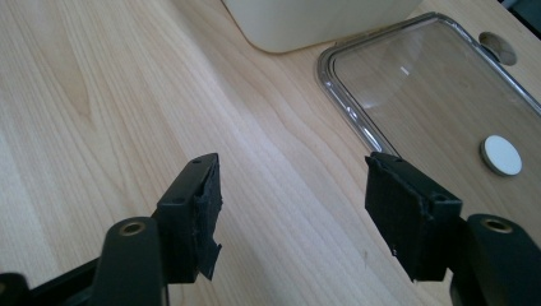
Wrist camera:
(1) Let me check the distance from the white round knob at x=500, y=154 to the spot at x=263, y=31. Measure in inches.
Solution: Approximately 8.5 in.
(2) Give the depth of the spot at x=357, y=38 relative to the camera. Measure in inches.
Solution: Approximately 9.7 in.
